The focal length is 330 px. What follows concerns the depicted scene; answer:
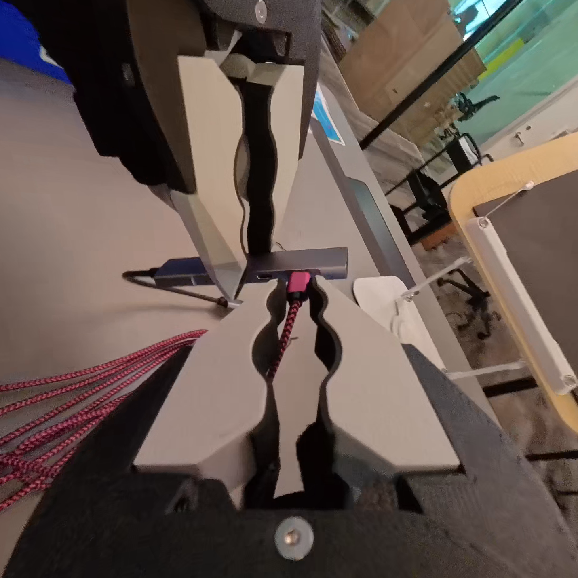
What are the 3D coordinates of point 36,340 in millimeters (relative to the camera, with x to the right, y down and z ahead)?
(-158, 34, 208)

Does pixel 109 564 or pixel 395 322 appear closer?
pixel 109 564

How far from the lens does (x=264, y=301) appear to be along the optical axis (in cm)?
11.4

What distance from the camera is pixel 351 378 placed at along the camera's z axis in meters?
0.081

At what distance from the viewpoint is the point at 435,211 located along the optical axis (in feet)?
6.706

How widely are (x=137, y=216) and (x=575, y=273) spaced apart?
47.0cm

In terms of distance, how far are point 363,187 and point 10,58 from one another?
53.9cm

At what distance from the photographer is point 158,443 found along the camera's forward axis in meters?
0.065

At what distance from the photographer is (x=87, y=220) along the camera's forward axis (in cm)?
26.7

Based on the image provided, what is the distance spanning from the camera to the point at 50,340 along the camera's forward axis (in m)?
0.212

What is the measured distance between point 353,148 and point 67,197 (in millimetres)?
604

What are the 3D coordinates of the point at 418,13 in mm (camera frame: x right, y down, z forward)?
(1073, -2238, 2826)

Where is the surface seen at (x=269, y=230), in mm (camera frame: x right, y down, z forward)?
(-10, -29, 171)

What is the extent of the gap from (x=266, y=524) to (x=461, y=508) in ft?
0.112

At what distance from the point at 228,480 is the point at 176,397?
22mm

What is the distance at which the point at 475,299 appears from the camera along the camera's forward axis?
104.93 inches

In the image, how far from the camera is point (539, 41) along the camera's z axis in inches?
158.77

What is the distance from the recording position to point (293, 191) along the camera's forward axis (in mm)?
488

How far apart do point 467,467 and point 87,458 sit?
0.075 m
